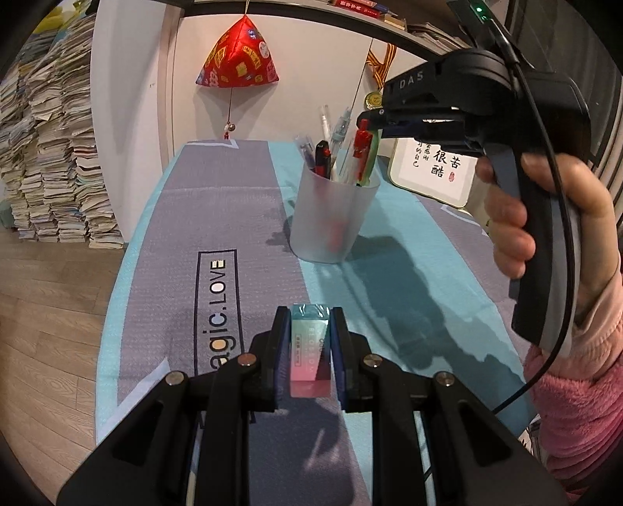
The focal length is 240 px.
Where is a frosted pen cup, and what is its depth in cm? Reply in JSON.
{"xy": [329, 209], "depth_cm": 19.8}
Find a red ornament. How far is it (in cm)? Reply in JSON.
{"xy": [238, 60], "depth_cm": 33.9}
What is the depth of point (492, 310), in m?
0.249
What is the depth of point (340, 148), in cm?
20.3
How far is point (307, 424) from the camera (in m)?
0.135
